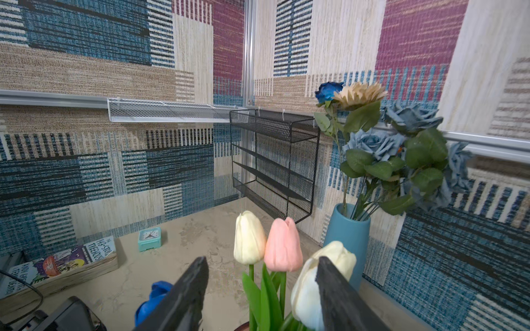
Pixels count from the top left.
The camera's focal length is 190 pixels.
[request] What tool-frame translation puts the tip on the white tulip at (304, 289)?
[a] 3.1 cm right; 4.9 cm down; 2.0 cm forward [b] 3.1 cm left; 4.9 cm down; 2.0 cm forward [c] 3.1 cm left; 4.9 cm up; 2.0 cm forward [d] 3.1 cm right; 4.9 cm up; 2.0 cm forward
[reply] a
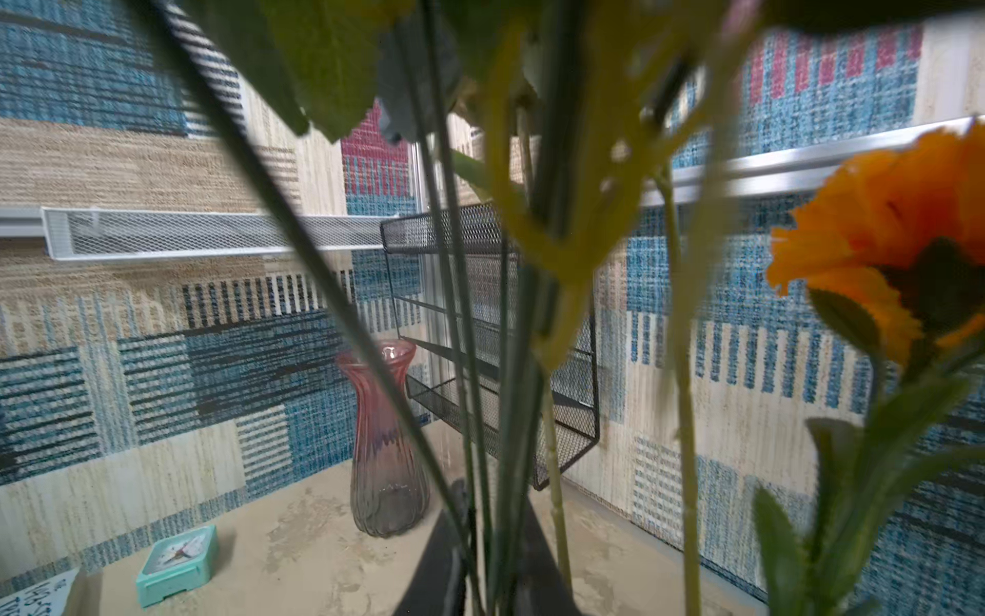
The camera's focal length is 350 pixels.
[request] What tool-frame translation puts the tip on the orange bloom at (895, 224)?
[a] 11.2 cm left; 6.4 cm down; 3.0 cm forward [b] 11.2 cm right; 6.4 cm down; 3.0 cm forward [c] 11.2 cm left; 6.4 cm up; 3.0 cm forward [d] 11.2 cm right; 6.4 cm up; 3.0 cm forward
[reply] d
